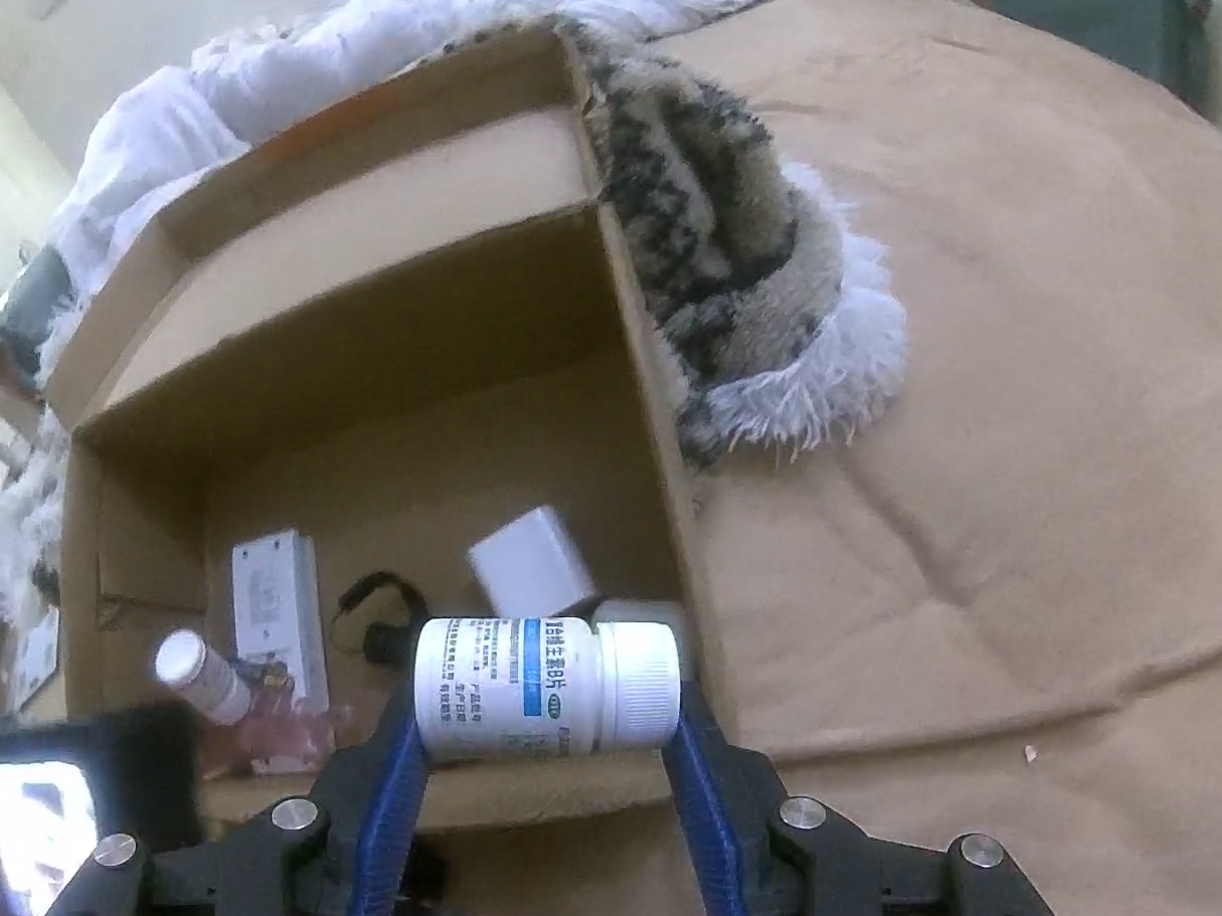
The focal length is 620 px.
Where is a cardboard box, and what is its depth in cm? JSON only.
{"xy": [384, 336], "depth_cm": 23.5}
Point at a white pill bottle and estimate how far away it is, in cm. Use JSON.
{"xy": [557, 686], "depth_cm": 10.1}
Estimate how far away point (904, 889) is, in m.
0.062
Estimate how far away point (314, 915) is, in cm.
6.1
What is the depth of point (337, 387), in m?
0.267
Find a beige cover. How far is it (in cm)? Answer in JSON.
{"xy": [887, 654], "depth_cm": 21.8}
